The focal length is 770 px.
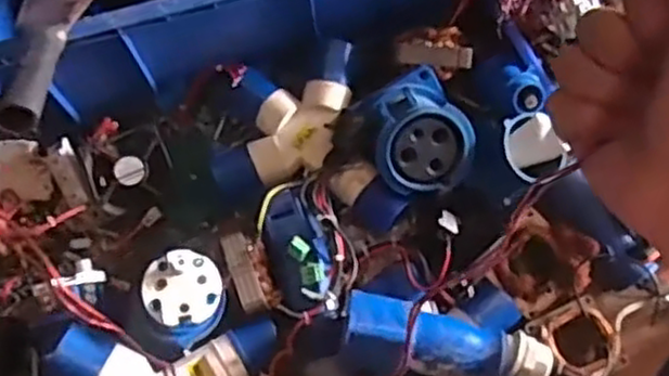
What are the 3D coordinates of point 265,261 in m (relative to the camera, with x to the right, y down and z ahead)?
(-0.066, 0.070, 0.741)

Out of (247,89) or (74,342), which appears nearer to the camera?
(74,342)

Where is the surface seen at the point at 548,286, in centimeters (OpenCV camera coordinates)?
(21.2, 9.8, 76.2)

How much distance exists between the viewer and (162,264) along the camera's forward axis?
0.678 meters

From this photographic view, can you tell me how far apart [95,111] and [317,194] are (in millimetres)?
279

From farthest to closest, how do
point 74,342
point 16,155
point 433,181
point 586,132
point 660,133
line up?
point 16,155
point 433,181
point 74,342
point 586,132
point 660,133

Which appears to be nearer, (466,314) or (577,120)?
(577,120)

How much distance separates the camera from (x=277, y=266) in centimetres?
73.7

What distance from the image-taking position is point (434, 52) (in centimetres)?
79.0

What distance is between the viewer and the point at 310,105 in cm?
78.9

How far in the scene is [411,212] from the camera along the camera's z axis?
75.0cm

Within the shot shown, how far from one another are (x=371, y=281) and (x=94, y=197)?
29.7 centimetres

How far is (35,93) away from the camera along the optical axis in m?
0.613

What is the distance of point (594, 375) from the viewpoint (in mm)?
706

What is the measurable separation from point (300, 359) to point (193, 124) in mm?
291

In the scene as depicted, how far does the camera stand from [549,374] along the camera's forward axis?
697 mm

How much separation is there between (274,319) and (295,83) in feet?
0.812

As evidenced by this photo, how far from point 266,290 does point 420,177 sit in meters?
0.182

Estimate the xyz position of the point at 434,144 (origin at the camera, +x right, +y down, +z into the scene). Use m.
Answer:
(0.095, -0.041, 0.731)

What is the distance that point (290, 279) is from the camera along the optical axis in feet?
2.406

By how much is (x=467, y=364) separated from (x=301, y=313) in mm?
160

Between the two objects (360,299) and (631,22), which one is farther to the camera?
(360,299)

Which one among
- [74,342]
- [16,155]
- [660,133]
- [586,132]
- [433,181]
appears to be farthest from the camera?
[16,155]
